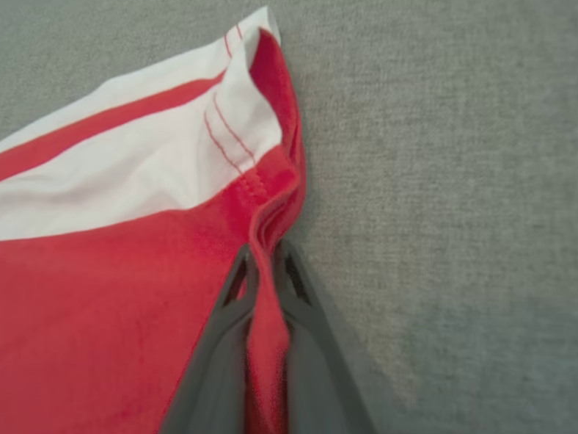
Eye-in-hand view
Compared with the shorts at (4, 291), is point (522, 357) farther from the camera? No.
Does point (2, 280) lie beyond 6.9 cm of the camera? Yes.
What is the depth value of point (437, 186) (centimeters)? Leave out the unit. 9.0
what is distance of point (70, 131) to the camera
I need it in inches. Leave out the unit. 5.3
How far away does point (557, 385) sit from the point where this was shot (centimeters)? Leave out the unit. 7.5
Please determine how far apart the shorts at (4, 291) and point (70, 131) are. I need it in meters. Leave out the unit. 0.066
